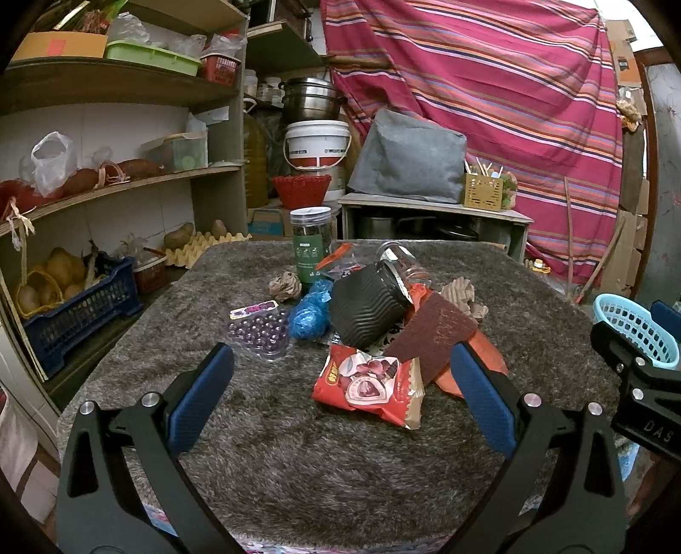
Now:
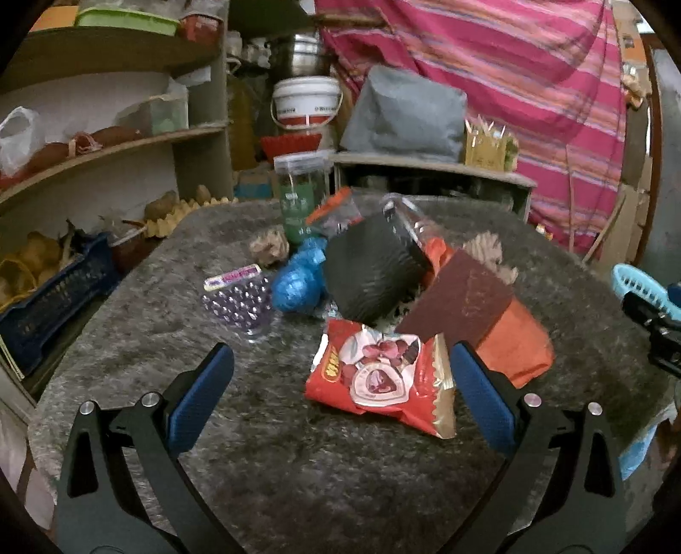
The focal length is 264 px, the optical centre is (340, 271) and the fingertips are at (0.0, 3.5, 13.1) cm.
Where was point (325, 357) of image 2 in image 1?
[328, 369]
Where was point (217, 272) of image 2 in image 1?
[239, 305]
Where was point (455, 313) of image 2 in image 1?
[428, 341]
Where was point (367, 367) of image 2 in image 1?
[359, 379]
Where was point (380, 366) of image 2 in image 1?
[369, 378]
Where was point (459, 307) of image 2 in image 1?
[431, 337]
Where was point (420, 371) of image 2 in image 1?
[398, 383]
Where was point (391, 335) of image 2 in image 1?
[378, 357]
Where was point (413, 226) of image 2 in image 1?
[403, 272]
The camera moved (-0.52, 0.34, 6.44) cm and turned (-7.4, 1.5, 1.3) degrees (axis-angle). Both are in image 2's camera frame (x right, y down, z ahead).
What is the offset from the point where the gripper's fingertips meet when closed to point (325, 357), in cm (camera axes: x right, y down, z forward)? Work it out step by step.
Match in image 1: (328, 369)
Lens distortion: too large to triangulate
Depth ≈ 13.5 cm
Right of the camera ≈ -0.8 cm
Down from the camera ≈ 4.6 cm
From the fingertips = (right, down, depth) - fingertips = (-0.8, 4.6, 13.5) - (0.0, 3.5, 13.1) = (-0.8, 1.1, 0.4) cm
Between the fingers? maybe
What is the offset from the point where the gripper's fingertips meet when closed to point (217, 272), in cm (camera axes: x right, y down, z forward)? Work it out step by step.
Match in image 1: (239, 305)
Lens distortion: too large to triangulate
Depth ≈ 30.2 cm
Right of the camera ≈ -15.3 cm
Down from the camera ≈ 0.2 cm
From the fingertips = (right, down, depth) - fingertips = (-15.3, 0.2, 30.2) - (0.0, 3.5, 13.1) = (-15.3, -3.3, 17.1) cm
Between the fingers? no
